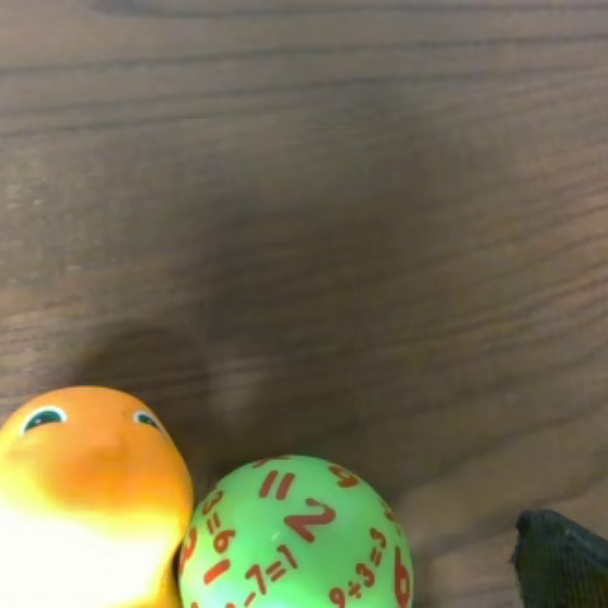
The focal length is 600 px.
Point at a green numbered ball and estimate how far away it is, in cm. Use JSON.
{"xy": [297, 584], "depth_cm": 14.4}
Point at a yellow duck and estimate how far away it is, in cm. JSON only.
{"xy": [88, 484], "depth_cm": 15.3}
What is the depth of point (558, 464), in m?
0.213
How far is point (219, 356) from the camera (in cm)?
22.5
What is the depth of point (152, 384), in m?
0.223
